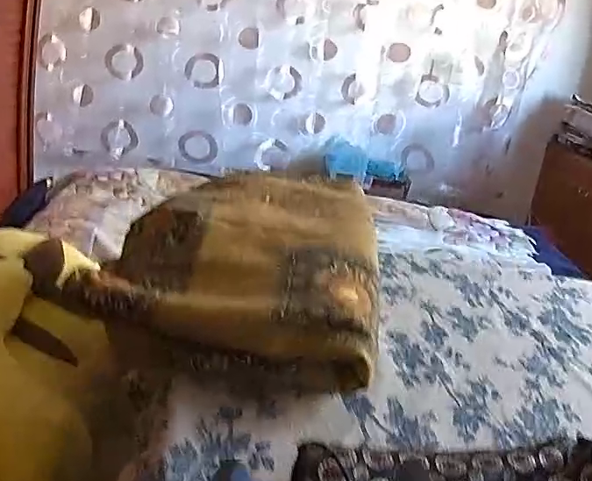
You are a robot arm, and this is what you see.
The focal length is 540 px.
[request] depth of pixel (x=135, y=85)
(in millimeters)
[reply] 2058
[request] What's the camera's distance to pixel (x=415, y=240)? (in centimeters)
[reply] 140.7
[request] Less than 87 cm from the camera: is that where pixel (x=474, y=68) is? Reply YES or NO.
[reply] NO
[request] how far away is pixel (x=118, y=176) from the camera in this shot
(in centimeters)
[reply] 140.0
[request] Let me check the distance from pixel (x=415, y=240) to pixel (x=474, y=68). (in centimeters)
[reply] 115.3
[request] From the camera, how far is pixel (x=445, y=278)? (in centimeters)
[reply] 49.5
